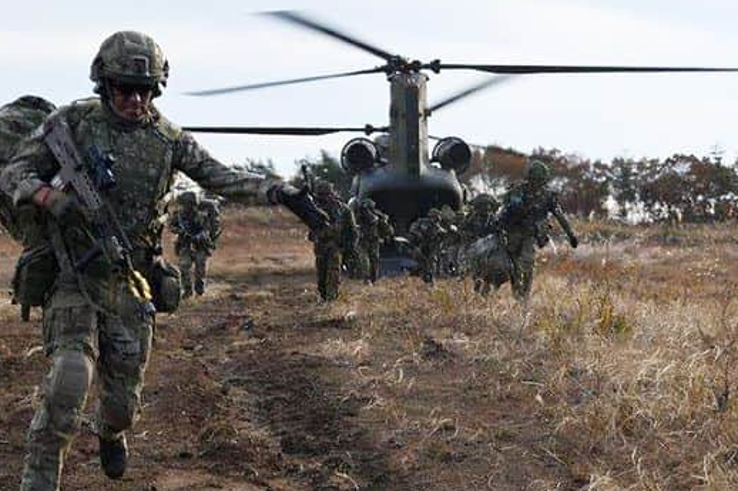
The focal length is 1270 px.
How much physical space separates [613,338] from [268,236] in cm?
2022

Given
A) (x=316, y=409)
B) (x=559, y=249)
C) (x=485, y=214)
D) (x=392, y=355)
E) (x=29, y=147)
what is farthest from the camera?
(x=559, y=249)

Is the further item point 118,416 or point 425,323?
point 425,323

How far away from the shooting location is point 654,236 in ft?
92.2

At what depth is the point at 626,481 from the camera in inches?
200

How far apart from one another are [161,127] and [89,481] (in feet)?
5.23

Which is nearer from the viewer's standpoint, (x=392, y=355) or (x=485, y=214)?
(x=392, y=355)

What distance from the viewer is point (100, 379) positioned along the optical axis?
212 inches

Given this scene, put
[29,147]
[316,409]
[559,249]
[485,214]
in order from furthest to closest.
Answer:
[559,249]
[485,214]
[316,409]
[29,147]

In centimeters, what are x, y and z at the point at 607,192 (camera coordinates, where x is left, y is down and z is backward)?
(-764, -169, -4056)

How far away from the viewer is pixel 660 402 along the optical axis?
6.34m

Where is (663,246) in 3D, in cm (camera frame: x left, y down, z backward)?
(-605, 3, -2594)

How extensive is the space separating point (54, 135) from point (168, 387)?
333 centimetres

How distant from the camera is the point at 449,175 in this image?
60.1 feet

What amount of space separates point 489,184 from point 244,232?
17.5 metres

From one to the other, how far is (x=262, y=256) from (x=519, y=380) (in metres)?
16.7

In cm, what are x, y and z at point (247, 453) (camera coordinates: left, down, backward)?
(59, 101, -617)

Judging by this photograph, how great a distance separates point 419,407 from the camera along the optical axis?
7.03 m

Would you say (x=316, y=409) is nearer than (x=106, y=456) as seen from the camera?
No

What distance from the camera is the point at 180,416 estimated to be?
7305mm

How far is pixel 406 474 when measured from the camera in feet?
18.2

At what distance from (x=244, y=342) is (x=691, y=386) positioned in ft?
16.4

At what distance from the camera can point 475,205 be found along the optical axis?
15.1 meters
